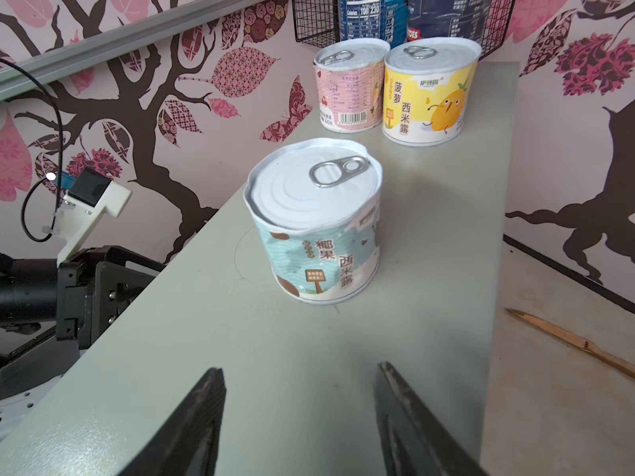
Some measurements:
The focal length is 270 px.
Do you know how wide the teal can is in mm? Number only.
63
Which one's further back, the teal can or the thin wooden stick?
thin wooden stick
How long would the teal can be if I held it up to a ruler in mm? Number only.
94
